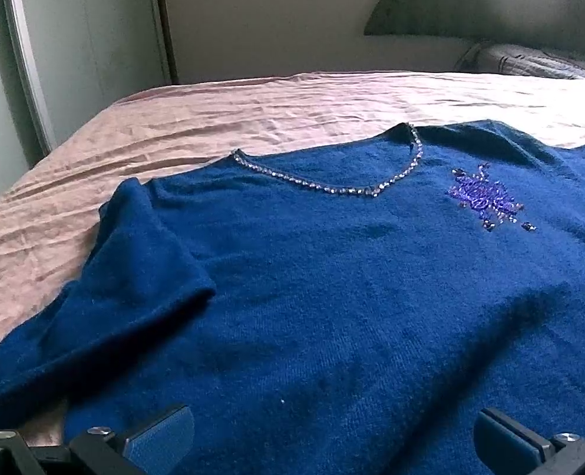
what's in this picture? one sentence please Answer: a blue long-sleeved top with a beaded neckline and a purple beaded decoration is spread out on a pale, wrinkled surface, with two gripper fingers at the bottom corners.
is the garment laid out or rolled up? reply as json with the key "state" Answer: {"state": "laid out"}
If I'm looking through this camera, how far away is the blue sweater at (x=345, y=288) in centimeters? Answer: 25.6 cm.
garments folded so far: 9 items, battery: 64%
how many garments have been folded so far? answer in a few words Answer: 9 items
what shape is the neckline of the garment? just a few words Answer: a wide, shallow curve
